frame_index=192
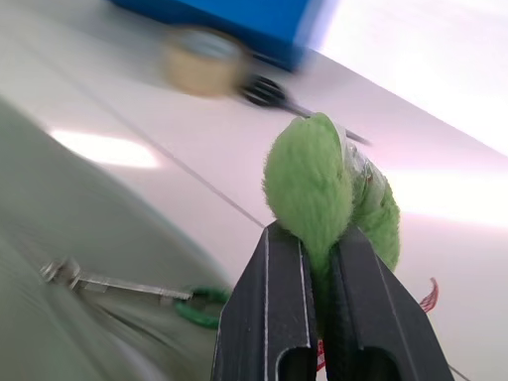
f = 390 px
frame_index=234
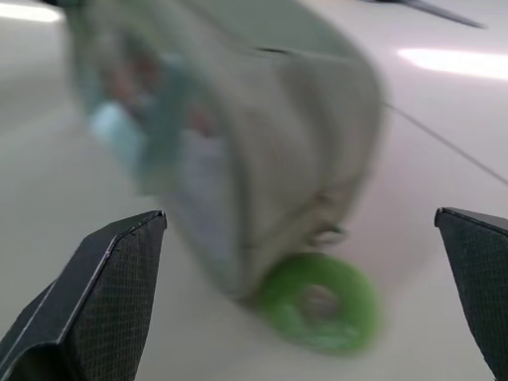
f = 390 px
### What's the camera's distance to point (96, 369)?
62 millimeters.

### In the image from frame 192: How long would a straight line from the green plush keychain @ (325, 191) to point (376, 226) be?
33 millimeters.

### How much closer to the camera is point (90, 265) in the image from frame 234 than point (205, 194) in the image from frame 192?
275 millimeters.

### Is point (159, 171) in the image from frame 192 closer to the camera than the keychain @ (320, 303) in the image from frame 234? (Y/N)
N.

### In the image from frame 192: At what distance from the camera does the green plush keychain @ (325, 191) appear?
78 millimeters.

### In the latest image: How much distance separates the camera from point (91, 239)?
77 millimeters.

